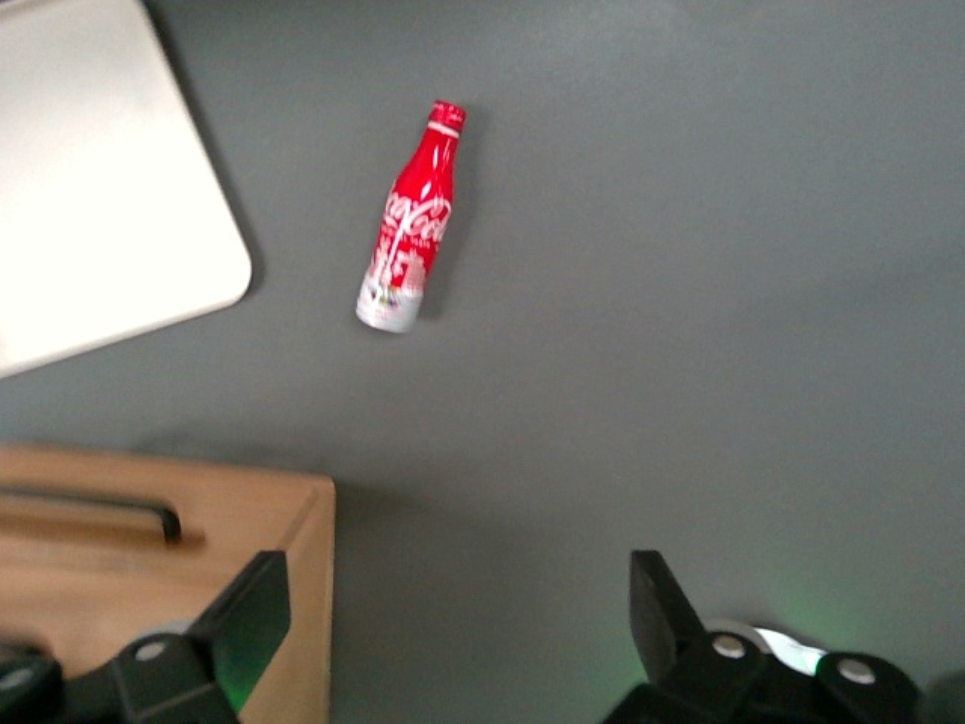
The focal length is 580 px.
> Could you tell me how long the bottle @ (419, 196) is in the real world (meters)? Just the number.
0.188
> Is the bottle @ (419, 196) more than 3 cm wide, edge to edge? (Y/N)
Y.
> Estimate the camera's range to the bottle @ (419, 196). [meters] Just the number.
0.455
